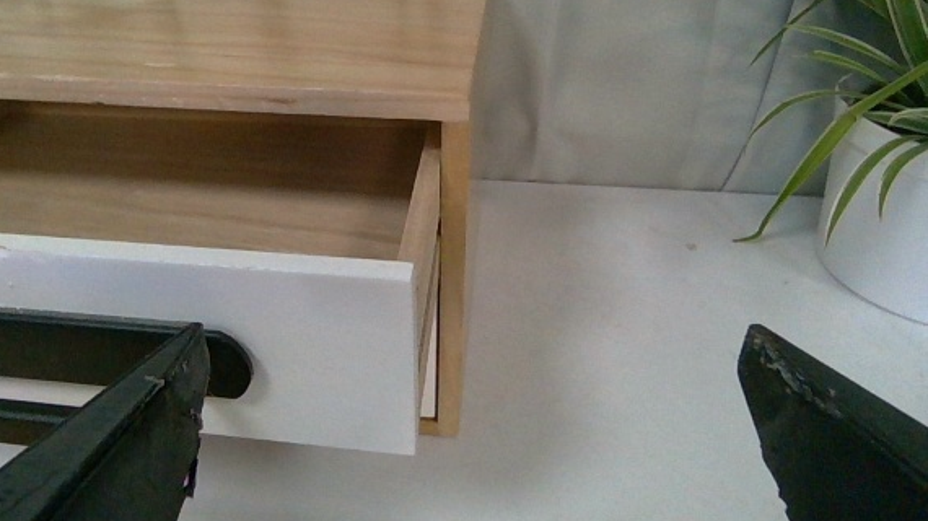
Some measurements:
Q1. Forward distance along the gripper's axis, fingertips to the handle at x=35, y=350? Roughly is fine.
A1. The handle at x=35, y=350 lies ahead of the gripper tips, along the gripper axis, by 7 cm.

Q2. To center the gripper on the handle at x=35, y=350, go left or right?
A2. For alignment with the handle at x=35, y=350, the direction of travel is left.

